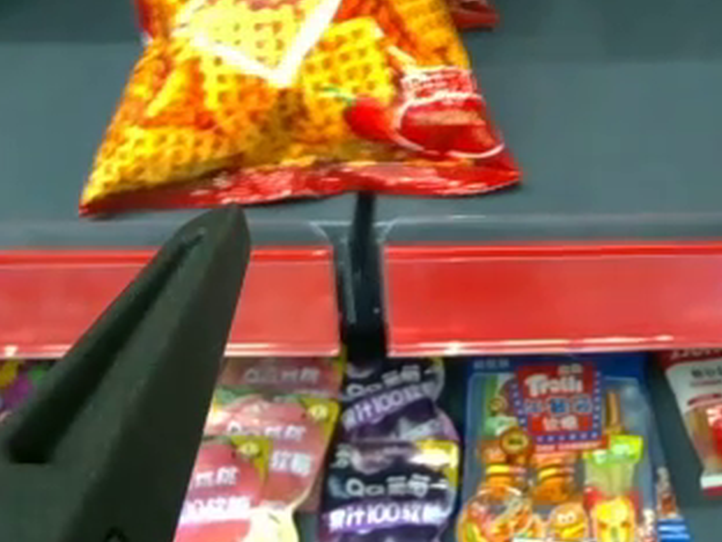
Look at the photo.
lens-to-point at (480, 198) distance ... 232 millimeters.
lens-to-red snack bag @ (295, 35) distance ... 212 millimeters.
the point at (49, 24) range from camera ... 341 millimeters.
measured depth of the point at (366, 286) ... 236 millimeters.
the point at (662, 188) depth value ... 226 millimeters.
